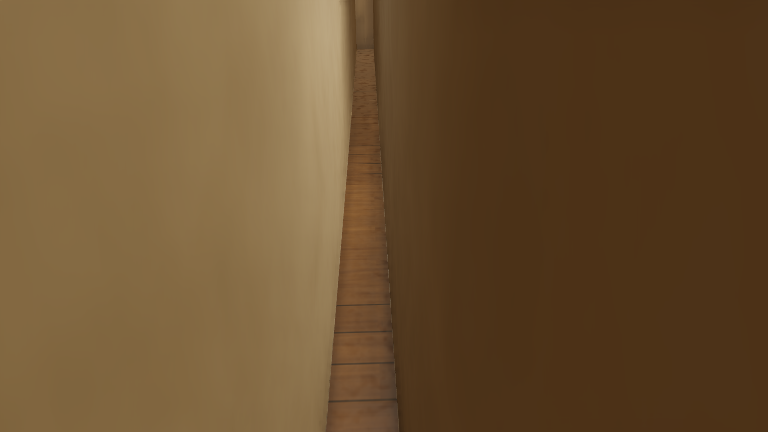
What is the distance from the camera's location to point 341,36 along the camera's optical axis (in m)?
2.28

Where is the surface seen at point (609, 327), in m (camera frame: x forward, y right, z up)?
(0.115, 0.059, -0.029)

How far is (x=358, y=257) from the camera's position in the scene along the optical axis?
1826mm

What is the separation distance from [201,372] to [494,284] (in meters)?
0.25

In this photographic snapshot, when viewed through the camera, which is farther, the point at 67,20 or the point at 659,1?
the point at 67,20

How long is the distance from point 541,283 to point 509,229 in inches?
1.61

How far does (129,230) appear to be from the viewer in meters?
0.25

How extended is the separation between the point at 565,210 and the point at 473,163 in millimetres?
128

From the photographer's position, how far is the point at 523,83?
0.577 feet

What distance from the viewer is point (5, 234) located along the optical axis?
166mm

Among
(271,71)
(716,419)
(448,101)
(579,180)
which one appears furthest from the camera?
(271,71)

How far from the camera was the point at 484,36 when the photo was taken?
9.19 inches

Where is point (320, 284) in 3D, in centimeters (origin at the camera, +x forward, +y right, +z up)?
(115.0, -16.6, -17.9)

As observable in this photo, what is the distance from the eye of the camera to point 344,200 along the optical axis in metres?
2.22

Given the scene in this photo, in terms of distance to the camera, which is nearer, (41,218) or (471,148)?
(41,218)

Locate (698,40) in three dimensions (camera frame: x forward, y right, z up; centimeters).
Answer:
(8.2, 5.9, 3.3)

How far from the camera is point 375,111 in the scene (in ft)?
10.98

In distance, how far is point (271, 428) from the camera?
0.58 metres

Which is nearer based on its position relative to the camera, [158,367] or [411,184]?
[158,367]

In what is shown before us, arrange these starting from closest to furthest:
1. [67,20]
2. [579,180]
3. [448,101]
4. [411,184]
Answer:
1. [579,180]
2. [67,20]
3. [448,101]
4. [411,184]

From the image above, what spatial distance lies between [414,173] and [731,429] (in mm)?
558

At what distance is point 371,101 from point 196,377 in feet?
11.08

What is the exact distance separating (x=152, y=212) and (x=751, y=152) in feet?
0.95
